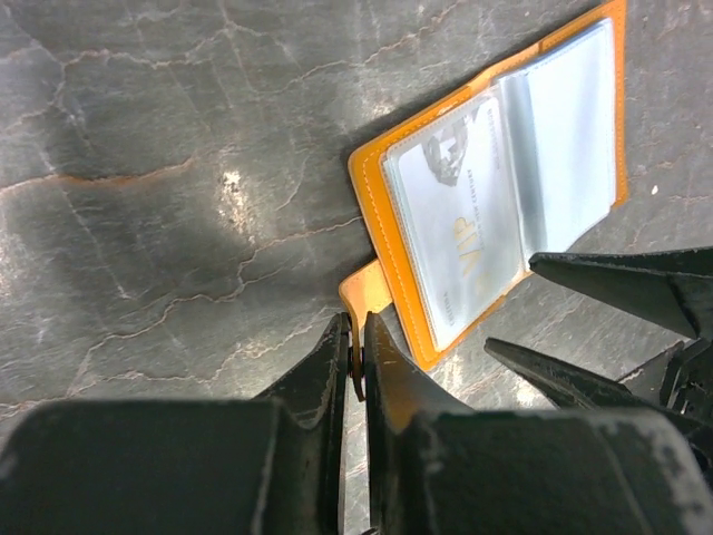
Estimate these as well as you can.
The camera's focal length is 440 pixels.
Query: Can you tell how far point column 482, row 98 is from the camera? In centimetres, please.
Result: ~16.8cm
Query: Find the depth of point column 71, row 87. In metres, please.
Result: ~0.101m
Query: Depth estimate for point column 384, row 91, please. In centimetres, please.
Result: ~14.7cm
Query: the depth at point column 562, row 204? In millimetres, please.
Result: ~209mm
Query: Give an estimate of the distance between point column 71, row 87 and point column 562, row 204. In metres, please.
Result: ~0.196m
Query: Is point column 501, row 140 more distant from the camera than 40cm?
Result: Nope
